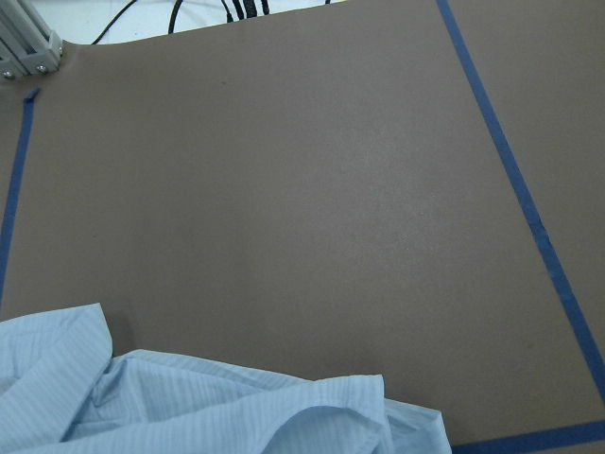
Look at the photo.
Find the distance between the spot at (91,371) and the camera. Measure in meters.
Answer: around 0.29 m
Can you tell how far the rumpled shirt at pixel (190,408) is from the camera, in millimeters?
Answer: around 276 mm
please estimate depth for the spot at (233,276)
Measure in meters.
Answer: around 0.31 m
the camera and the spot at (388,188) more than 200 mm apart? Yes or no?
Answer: yes
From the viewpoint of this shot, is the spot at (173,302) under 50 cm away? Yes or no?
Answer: yes
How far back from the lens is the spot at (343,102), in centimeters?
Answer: around 38 cm
